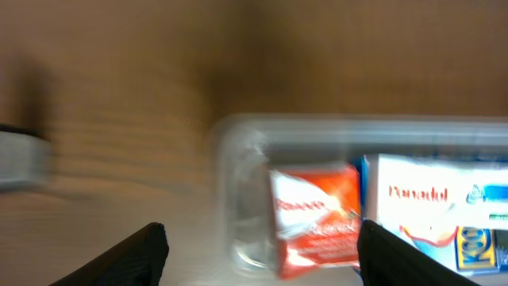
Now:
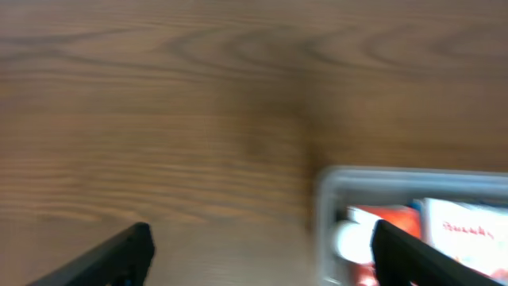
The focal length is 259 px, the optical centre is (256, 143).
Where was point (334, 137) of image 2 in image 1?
[254, 73]
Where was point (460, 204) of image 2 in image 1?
[415, 160]
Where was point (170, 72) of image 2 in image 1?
out of view
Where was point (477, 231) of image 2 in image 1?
[430, 195]
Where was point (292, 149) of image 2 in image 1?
[192, 92]
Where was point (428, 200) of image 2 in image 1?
[376, 158]
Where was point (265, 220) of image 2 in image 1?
[154, 196]
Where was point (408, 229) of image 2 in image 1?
[345, 198]
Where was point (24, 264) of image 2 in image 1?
out of view
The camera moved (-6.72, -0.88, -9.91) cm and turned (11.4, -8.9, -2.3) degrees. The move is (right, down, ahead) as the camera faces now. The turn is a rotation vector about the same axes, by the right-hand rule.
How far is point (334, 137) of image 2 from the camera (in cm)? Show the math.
In image 1: (254, 73)
Lens distortion: small
With the camera's turn undone = (254, 73) rotated by (-11.4, 8.9, 2.3) degrees = (296, 127)
Shift in x = 296 - 334 = -38 px
Pixels from centre = 296 - 256 = 40 px
Depth = (focal length * move right - pixels from centre * move ahead) / shift = (259 * (-6.72) - 40 * (-9.91)) / (-38) = (-1740.48 - (-396.4)) / (-38) = -1344.08 / (-38) = 35.4 cm
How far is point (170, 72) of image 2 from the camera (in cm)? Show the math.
In image 1: out of view, so can't triangulate
Depth by eye: about 37.9 cm
